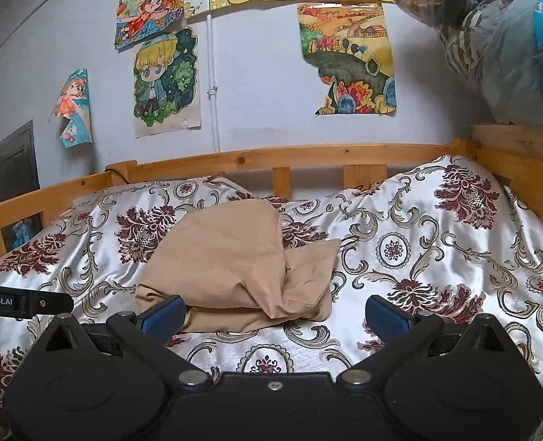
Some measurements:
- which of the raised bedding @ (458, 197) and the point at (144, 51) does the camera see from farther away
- The point at (144, 51) is farther.
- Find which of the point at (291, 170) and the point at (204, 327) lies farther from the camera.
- The point at (291, 170) is deeper.
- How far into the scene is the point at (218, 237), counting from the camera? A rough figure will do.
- The point at (218, 237) sits about 17 inches away.
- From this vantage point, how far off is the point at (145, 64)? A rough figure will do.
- 30 inches or so.
